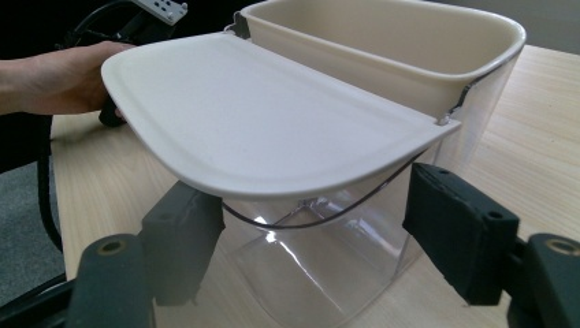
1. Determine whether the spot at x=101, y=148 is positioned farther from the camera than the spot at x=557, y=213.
yes
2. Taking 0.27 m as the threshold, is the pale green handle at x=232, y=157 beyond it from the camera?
can't see any pale green handle
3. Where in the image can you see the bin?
x=383, y=41
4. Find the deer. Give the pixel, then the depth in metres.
not found
